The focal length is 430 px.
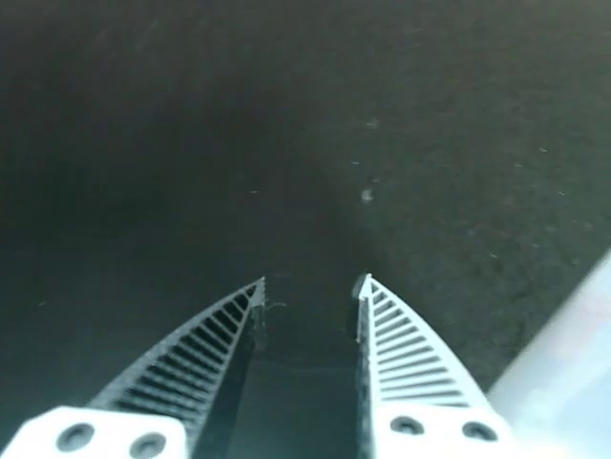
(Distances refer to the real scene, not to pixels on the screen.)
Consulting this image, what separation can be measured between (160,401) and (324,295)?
15.7cm

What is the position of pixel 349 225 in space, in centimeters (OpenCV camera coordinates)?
(2.6, -0.5, 24.6)

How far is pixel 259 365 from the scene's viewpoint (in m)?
0.235

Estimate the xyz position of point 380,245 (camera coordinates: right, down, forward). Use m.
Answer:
(0.042, 0.006, 0.243)

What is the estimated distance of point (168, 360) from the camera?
0.097 m

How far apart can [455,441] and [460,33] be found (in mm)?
264

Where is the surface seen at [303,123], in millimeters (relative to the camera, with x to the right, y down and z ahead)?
(-1, -68, 266)

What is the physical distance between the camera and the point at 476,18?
0.894ft

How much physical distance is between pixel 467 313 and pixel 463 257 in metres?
0.030

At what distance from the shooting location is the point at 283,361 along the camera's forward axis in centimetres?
23.4

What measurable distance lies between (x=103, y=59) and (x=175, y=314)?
17.3cm

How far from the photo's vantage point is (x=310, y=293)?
240 mm

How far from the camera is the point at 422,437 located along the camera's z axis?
76mm

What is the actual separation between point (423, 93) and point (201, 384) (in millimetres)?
228

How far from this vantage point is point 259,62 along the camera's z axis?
0.279 meters

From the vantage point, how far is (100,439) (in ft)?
0.236

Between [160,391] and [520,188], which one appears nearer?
[160,391]

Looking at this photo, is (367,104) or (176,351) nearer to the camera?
(176,351)

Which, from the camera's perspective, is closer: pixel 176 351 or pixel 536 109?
pixel 176 351

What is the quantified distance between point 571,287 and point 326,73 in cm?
18.7

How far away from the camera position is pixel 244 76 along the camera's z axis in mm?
276
